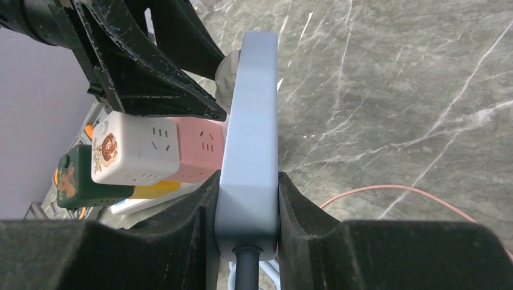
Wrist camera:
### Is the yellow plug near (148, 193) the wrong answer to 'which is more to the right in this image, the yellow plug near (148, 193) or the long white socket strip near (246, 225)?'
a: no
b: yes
b

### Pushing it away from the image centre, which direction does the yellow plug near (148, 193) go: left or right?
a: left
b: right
a

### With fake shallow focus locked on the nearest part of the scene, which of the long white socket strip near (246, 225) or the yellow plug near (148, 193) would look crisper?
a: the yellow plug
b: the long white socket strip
b

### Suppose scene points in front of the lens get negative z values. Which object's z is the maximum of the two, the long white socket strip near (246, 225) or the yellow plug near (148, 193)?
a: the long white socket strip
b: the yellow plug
a

